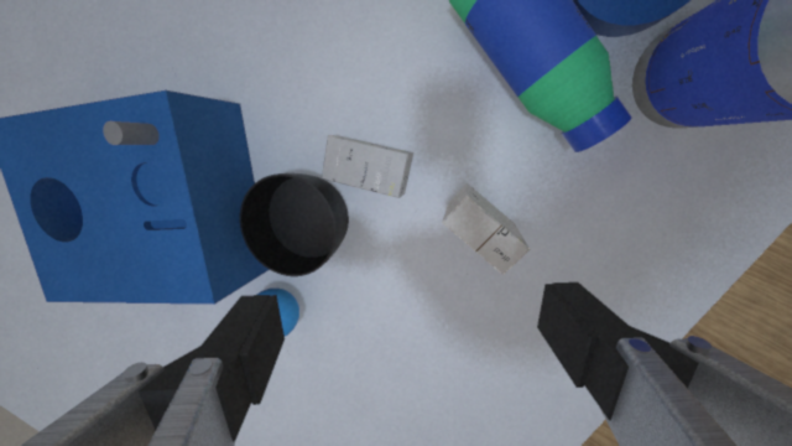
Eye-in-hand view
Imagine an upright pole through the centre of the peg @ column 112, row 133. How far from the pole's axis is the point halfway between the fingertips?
About 175 mm.

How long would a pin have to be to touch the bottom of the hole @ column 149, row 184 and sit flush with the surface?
About 3 mm.

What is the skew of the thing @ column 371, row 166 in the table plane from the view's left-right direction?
About 12 deg.

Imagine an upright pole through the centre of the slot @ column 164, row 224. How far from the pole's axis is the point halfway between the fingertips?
About 165 mm.

